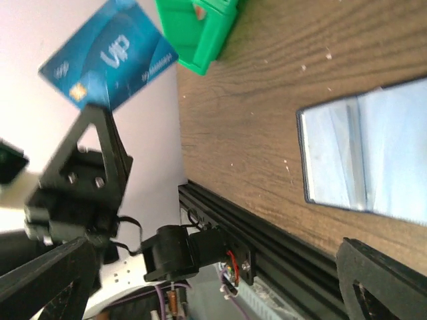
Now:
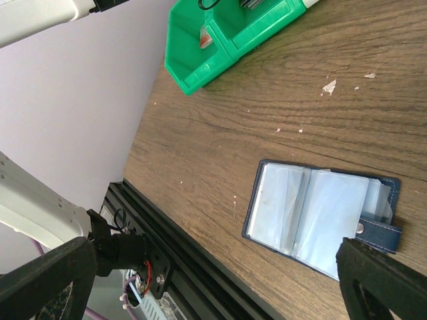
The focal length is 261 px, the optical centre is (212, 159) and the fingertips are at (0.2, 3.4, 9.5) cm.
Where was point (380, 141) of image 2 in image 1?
out of view
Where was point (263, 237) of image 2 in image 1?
[328, 197]
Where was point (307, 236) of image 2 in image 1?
[378, 181]
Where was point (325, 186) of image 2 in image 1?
[380, 111]
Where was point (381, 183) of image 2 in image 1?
out of view
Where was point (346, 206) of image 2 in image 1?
[418, 126]
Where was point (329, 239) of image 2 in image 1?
[410, 177]
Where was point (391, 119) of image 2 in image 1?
out of view
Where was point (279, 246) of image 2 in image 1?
[348, 202]
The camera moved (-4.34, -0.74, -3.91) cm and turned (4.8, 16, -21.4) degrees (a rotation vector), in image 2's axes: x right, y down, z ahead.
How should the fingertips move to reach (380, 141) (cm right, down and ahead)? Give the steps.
In image 1: out of view, so can't triangulate
Depth ~ 24.6 cm
Right of the camera ~ 16.1 cm
Down from the camera ~ -1.7 cm
Offset = (right, down, depth) - fingertips = (16.1, -1.7, 24.6) - (0.2, 3.4, 9.5) = (15.9, -5.1, 15.1) cm
Between the fingers? no
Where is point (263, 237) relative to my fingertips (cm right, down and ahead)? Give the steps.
In image 1: (328, 197)
Lens distortion: small
Corrected for the turn = (328, 197) rotated by (-4.8, -16, 21.4) degrees = (227, 241)
Shift in x = 227 - 263 = -36 px
Pixels from centre = 227 - 212 = 15 px
Depth = (focal length * move right - pixels from centre * move ahead) / shift = (261 * (-4.34) - 15 * (-3.91)) / (-36) = (-1132.74 - (-58.65)) / (-36) = -1074.09 / (-36) = 29.8 cm
Right of the camera = (x - centre x) * depth / focal length = (263 - 212) * 29.8 / 261 = 5.8 cm
Down from the camera = (y - centre y) * depth / focal length = (237 - 159) * 29.8 / 261 = 8.9 cm
Offset = (right, down, depth) - fingertips = (5.8, 8.9, 29.8) - (0.2, 3.4, 9.5) = (5.6, 5.5, 20.3) cm
Between the fingers? no
